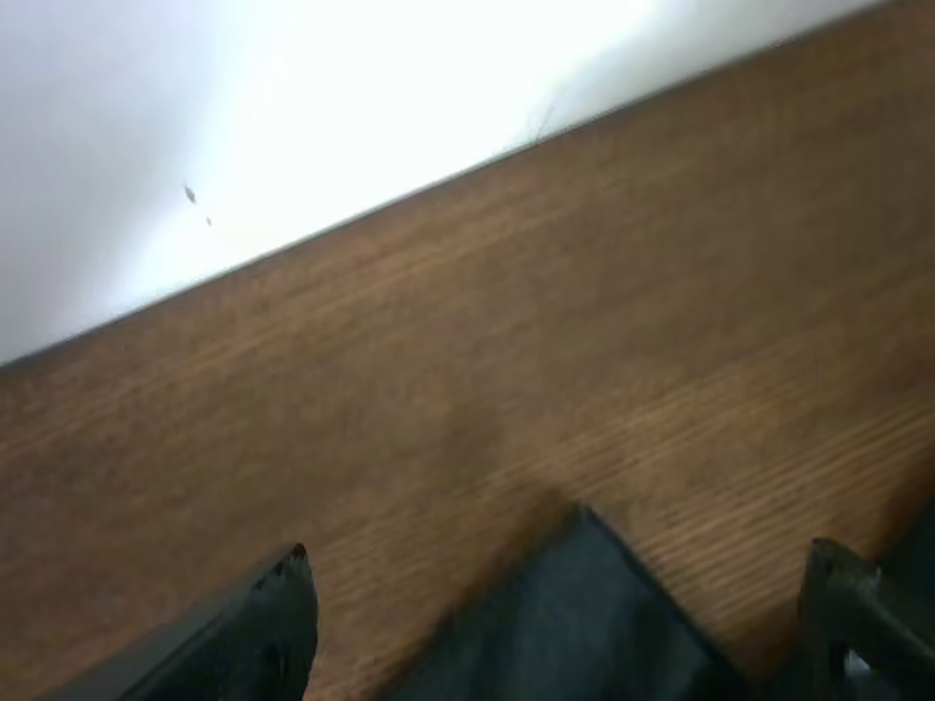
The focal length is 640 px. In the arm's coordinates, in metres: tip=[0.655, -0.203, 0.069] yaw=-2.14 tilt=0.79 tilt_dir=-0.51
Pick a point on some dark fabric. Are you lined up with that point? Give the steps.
Dark fabric: pixel (575, 633)
Where the gripper would land if lowered straight down: (575, 572)
Error right in the picture ≈ 0.000 m
Error up in the picture ≈ -0.014 m
Picture right, in the arm's axes = (cos(yaw), sin(yaw)) = (cos(-2.14), sin(-2.14)) = (-0.539, -0.842)
Picture up, in the arm's axes = (-sin(yaw), cos(yaw)) = (0.842, -0.539)
Move = error right · picture right + error up · picture up = 0.000 · (-0.539, -0.842) + (-0.014) · (0.842, -0.539) = (-0.012, 0.008) m
Target = tip + move = (0.655, -0.203) + (-0.012, 0.008) = (0.643, -0.195) m
Distance to move = √((-0.012)² + 0.008²) = 0.014 m
Lined up (within 0.02 m)? 0.014 < 0.02, so yes
